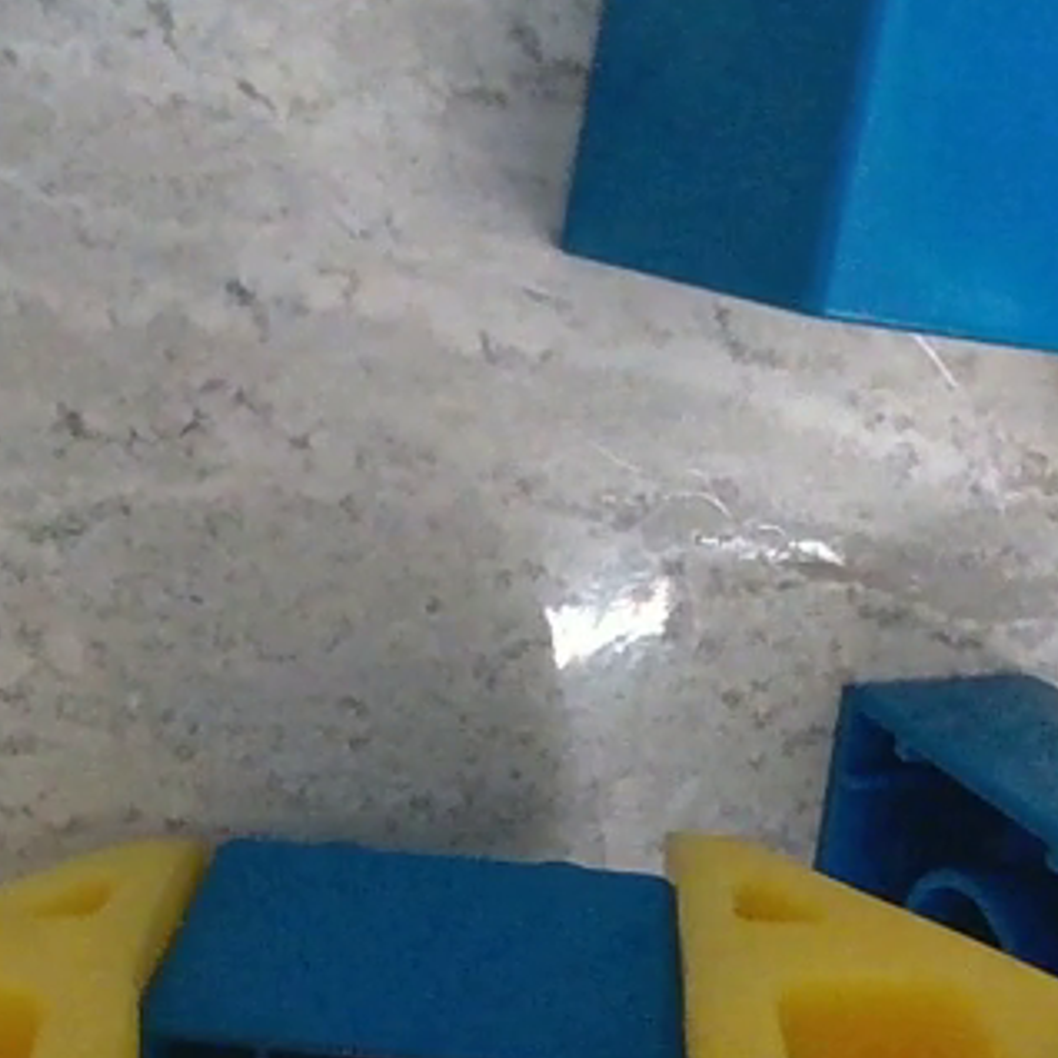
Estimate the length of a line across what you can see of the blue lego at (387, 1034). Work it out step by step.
Physical size ≈ 2.8 cm
Opposite edges: (144, 1034), (680, 1034)
Size in the image = 680 - 144 = 536 px
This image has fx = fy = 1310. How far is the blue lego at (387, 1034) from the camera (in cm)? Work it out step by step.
Distance from the camera = focal length * physical size / size in the image = 1310 * 2.8 / 536 = 6.8 cm
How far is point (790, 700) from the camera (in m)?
0.107
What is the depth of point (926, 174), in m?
0.063
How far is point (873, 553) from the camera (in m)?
0.106
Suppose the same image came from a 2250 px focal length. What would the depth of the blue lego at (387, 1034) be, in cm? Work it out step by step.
Distance from the camera = focal length * physical size / size in the image = 2250 * 2.8 / 536 = 11.8 cm
